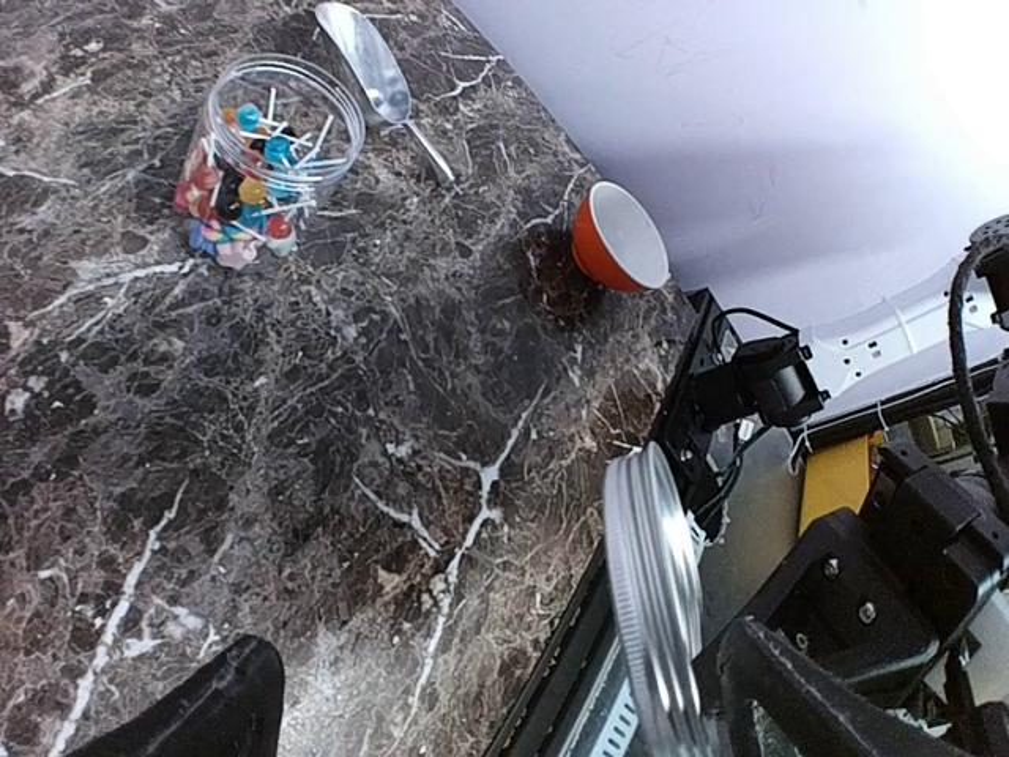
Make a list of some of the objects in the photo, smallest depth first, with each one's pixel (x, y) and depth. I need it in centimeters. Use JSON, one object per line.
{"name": "colorful lollipop", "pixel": [204, 177], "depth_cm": 23.7}
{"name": "colorful lollipop", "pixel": [229, 208], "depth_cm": 24.5}
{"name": "colorful lollipop", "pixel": [251, 191], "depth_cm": 24.7}
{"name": "colorful lollipop", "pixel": [276, 149], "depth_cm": 24.8}
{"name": "clear jar", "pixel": [273, 137], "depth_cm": 24.9}
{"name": "colorful lollipop", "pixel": [248, 117], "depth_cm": 25.2}
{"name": "colorful lollipop", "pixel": [251, 216], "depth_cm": 25.7}
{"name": "colorful lollipop", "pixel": [180, 197], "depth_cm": 25.8}
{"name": "colorful lollipop", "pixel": [278, 227], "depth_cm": 27.2}
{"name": "metal scoop", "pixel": [364, 49], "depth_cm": 34.6}
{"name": "orange cup", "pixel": [617, 243], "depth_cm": 52.0}

